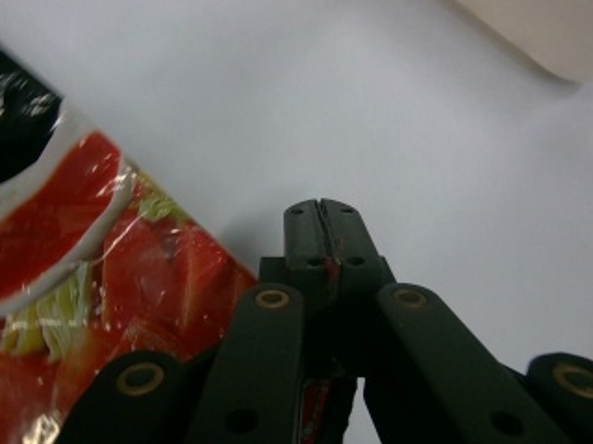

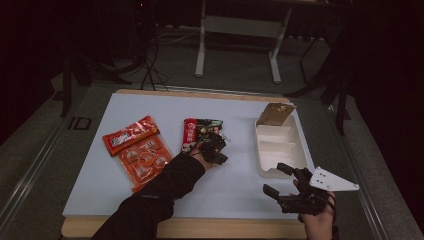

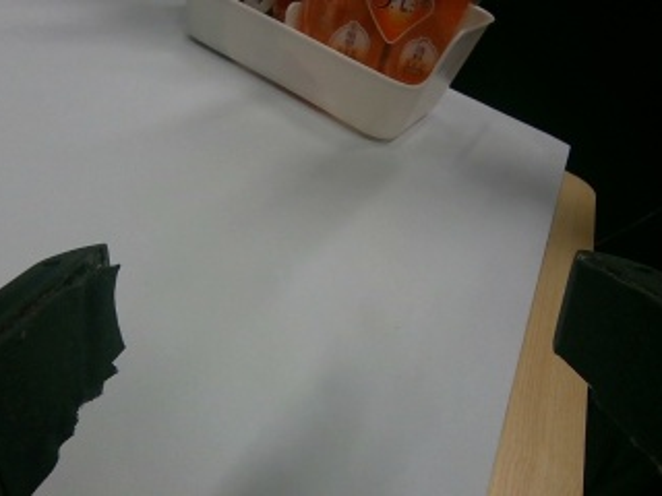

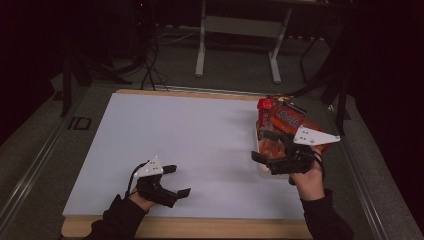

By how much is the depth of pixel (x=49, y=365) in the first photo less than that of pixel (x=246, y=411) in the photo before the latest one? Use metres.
0.086
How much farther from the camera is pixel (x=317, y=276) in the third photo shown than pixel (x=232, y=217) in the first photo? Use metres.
0.104
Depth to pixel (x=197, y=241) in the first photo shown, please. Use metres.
0.086
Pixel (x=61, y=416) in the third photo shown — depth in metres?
0.068
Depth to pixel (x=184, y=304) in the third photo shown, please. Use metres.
0.186
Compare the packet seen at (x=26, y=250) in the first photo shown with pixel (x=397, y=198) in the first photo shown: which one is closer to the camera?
packet seen at (x=26, y=250) in the first photo shown
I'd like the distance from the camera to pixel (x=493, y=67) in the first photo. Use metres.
0.161
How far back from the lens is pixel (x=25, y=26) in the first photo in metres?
0.124
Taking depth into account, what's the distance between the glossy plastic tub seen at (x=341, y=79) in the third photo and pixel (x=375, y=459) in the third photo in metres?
0.261
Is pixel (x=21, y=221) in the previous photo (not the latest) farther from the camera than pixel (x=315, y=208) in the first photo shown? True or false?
True.
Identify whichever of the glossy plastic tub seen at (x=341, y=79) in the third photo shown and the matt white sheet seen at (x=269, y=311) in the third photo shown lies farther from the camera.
glossy plastic tub
